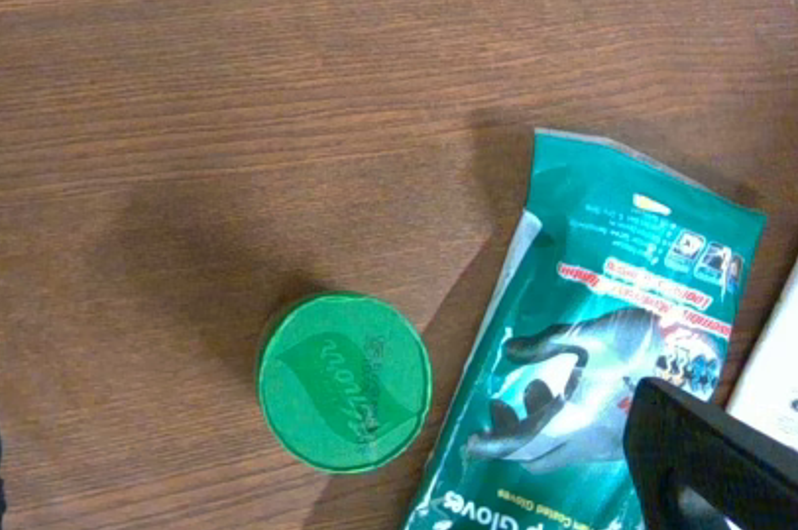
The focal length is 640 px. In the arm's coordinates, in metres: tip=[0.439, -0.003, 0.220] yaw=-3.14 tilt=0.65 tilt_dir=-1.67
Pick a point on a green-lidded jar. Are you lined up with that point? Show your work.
Green-lidded jar: at (342, 356)
Spot straight below the gripper: (279, 357)
Error right in the picture ≈ 0.024 m
Error up in the picture ≈ 0.001 m
Picture right, in the arm's axes = (cos(yaw), sin(yaw)) = (cos(-3.14), sin(-3.14)) = (-1.000, -0.002)
Picture up, in the arm's axes = (-sin(yaw), cos(yaw)) = (0.002, -1.000)
Move = error right · picture right + error up · picture up = 0.024 · (-1.000, -0.002) + 0.001 · (0.002, -1.000) = (-0.024, -0.001) m
Target = tip + move = (0.439, -0.003) + (-0.024, -0.001) = (0.415, -0.004) m
Distance to move = √((-0.024)² + (-0.001)²) = 0.024 m
Lined up (within 0.02 m)? 0.024 ≥ 0.02, so no
